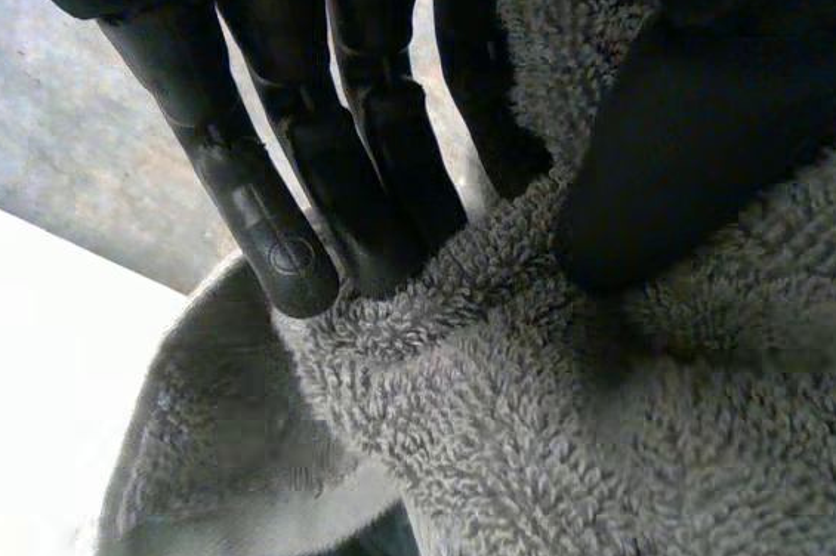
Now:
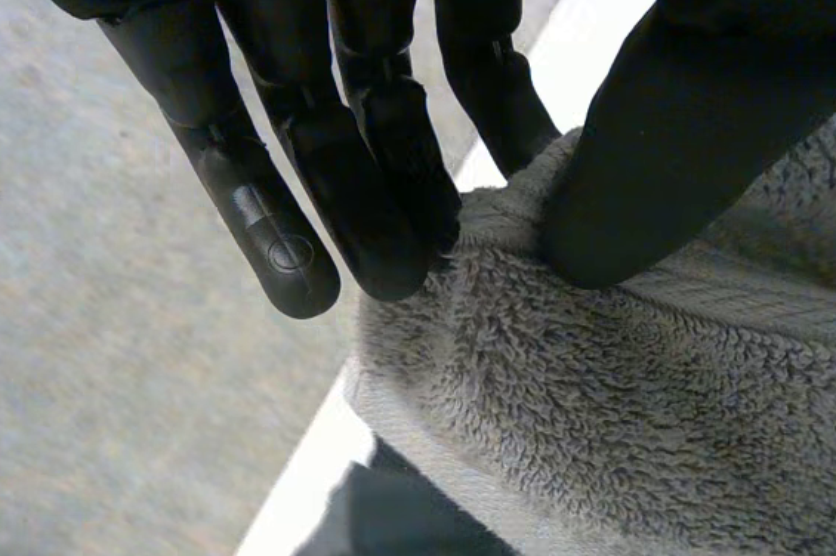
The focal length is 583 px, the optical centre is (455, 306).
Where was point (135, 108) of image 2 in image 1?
out of view
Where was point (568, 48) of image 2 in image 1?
out of view
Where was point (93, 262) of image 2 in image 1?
out of view
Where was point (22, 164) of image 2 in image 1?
out of view
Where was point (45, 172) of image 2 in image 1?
out of view
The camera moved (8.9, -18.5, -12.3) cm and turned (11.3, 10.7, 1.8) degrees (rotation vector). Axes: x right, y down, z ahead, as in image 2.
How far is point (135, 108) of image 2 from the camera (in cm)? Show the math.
Match in image 1: out of view, so can't triangulate
Estimated depth ≈ 57.0 cm
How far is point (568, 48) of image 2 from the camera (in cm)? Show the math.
Match in image 1: out of view, so can't triangulate
Estimated depth ≈ 62.7 cm
